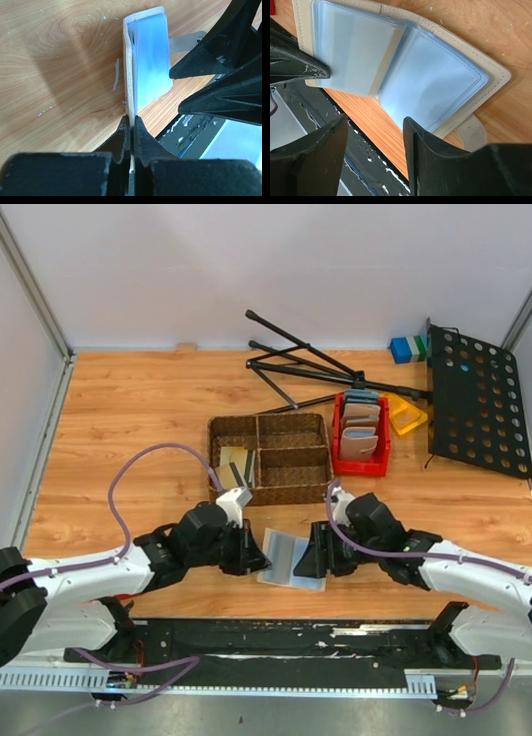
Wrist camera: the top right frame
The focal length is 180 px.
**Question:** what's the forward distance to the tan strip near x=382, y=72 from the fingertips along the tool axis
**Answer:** 41 millimetres in the pointing direction.

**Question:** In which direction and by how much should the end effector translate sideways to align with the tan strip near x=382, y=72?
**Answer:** Maybe 6 millimetres right.

